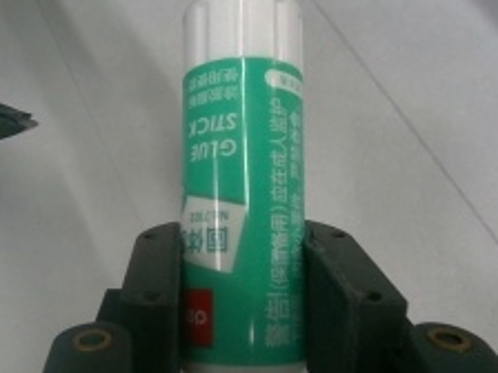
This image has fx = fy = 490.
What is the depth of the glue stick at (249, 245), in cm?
7.9
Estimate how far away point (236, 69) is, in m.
0.075
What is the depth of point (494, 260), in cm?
13.4
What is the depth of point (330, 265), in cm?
7.4
